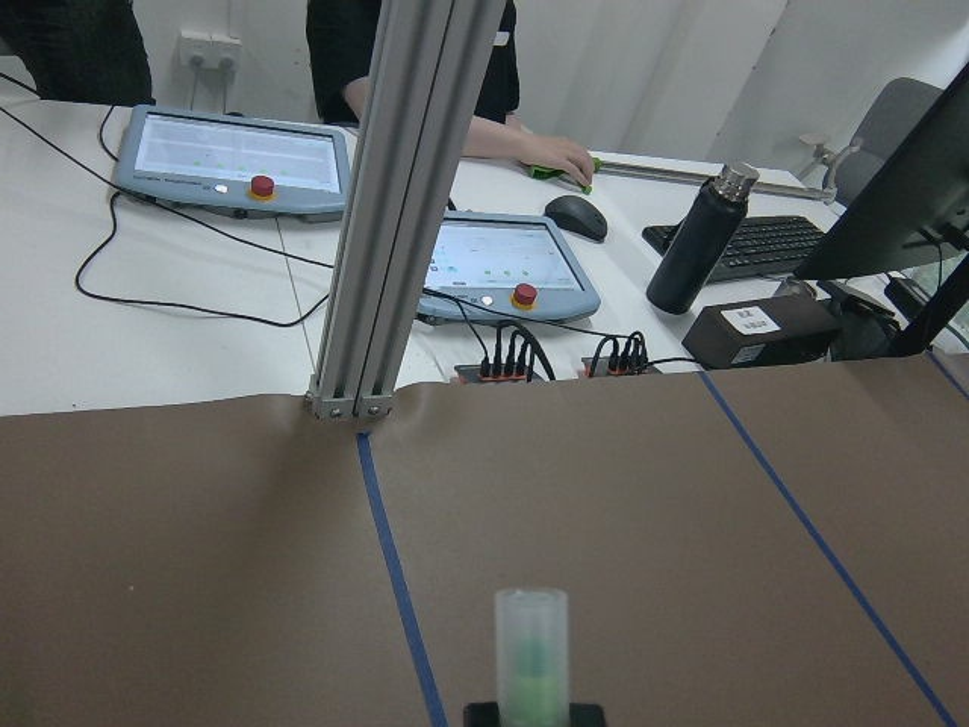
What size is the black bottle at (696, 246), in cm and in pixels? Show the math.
Physical span: about 22.9 cm
Endpoints: (661, 307), (745, 163)
Span in the image = sqrt((745 - 661)^2 + (307 - 163)^2) = 167 px
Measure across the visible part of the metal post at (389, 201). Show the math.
Physical span: about 6.3 cm
Endpoints: (350, 191), (441, 216)
Span in the image = sqrt((441 - 350)^2 + (216 - 191)^2) = 94 px
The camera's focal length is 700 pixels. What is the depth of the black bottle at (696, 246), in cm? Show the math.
Distance = focal length * physical span / span in the image = 700 * 22.9 / 167 = 96.0 cm
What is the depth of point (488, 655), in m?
0.482
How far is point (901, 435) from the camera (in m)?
0.805
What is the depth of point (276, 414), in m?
0.575
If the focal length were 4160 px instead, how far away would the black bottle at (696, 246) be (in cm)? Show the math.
Distance = focal length * physical span / span in the image = 4160 * 22.9 / 167 = 570.4 cm
